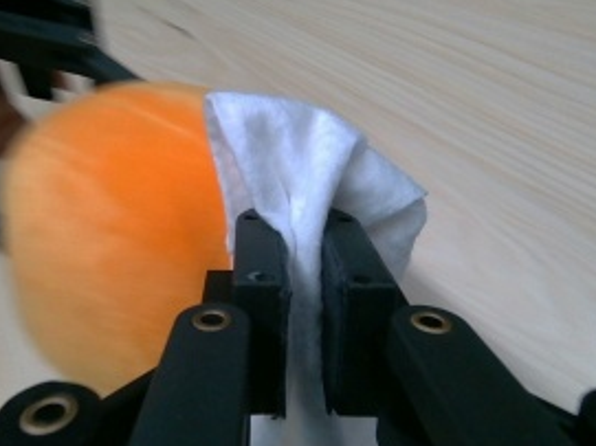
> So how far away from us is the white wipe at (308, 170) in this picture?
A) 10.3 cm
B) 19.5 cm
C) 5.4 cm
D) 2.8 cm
A
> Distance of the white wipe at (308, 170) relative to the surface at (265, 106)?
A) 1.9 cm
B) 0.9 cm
A
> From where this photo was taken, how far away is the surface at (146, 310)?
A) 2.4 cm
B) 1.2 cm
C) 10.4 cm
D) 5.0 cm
C
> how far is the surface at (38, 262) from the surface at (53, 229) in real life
1.1 cm
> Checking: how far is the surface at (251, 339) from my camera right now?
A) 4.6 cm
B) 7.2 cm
B
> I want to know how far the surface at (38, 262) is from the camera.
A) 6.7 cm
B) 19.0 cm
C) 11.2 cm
C
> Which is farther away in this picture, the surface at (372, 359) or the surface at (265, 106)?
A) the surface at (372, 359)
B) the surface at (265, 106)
B
